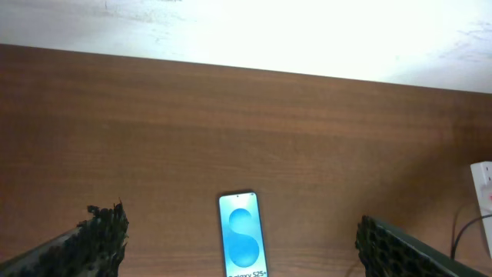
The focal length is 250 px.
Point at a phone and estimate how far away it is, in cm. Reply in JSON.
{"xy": [244, 258], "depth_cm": 44.8}
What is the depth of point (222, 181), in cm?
48.9
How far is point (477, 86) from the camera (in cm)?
61.9
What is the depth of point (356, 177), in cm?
52.9
